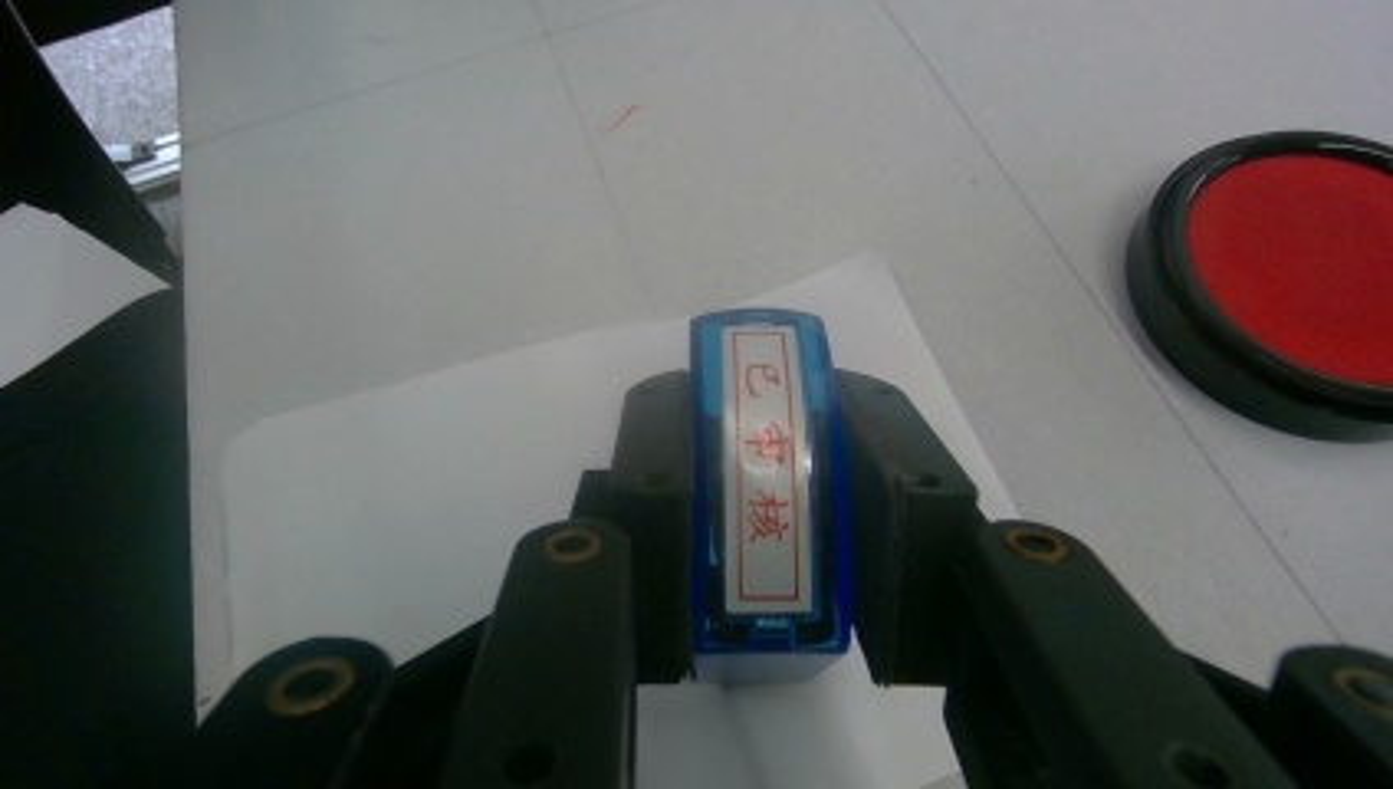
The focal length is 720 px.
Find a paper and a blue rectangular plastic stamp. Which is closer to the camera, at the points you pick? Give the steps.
Paper: pixel (389, 484), depth ≈ 14.9 cm
Blue rectangular plastic stamp: pixel (770, 573), depth ≈ 8.7 cm
Compare the depths: 8.7 < 14.9
Closer: blue rectangular plastic stamp
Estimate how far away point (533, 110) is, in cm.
19.2
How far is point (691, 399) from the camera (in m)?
0.096
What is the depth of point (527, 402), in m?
0.155
